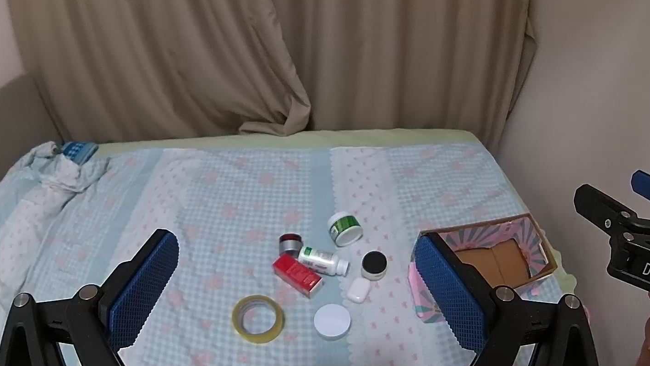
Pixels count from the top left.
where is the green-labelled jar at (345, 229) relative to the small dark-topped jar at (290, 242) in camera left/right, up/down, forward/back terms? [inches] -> Right 5.1 inches, up 1.2 inches and forward 0.1 inches.
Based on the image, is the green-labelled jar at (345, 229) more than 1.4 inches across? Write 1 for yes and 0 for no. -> 1
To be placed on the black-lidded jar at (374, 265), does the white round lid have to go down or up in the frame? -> Up.
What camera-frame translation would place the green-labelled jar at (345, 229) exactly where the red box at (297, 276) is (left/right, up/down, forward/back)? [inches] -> Left 4.4 inches, down 3.5 inches and back 2.8 inches.
